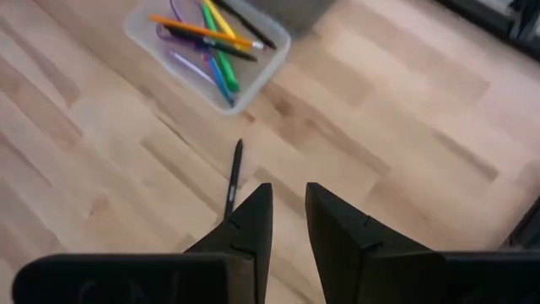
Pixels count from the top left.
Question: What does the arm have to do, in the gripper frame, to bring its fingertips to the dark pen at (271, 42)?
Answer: 8 millimeters left, 63 millimeters up, 319 millimeters forward.

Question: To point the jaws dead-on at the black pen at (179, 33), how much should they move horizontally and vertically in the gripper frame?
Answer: 142 millimeters left, 76 millimeters up.

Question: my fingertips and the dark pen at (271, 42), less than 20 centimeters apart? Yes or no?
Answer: No.

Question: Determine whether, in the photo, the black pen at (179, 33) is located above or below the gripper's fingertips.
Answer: Above.

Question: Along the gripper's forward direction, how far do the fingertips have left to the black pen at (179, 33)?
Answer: 336 millimeters.

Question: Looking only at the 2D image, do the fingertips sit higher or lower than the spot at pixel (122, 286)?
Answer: Higher.

